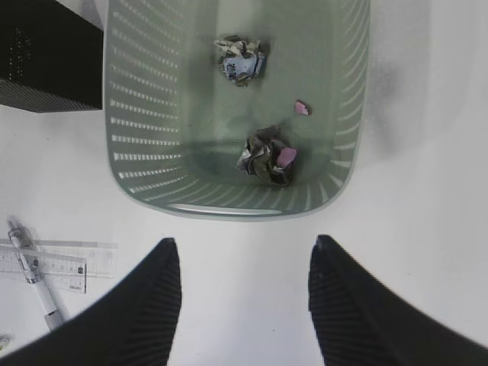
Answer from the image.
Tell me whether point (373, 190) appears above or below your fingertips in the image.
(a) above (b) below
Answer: (a)
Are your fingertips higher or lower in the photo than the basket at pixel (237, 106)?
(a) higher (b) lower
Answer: (b)
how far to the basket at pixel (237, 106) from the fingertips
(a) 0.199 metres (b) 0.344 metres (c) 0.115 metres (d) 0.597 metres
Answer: (a)
